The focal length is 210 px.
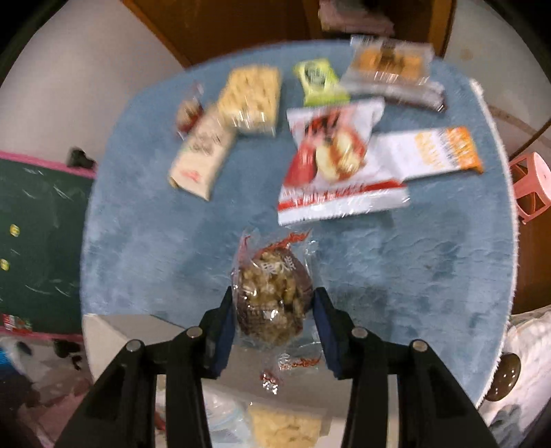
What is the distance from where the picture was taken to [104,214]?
279mm

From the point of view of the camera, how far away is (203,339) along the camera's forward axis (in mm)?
70

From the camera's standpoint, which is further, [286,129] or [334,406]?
[286,129]

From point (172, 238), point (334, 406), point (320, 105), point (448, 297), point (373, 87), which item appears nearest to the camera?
point (334, 406)

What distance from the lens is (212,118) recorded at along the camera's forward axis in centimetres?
21.5

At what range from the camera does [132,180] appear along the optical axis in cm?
26.3

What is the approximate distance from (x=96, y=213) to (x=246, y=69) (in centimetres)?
35.5

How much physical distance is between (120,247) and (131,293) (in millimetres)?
72

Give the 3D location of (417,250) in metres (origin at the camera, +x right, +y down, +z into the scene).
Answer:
(0.120, 0.011, 0.150)

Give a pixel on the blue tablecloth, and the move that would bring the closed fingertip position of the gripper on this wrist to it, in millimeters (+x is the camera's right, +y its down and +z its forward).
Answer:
[395,275], offset (99, -5, 24)

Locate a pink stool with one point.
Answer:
(530,186)

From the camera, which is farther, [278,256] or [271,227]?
[271,227]

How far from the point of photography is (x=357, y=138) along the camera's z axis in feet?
0.420

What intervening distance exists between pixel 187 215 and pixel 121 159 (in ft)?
0.753

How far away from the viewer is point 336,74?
19.2cm

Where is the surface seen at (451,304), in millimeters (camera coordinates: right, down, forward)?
(158, 60, 133)

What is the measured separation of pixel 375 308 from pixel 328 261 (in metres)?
0.058

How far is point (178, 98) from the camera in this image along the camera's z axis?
10.43 inches

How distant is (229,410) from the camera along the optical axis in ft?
0.477
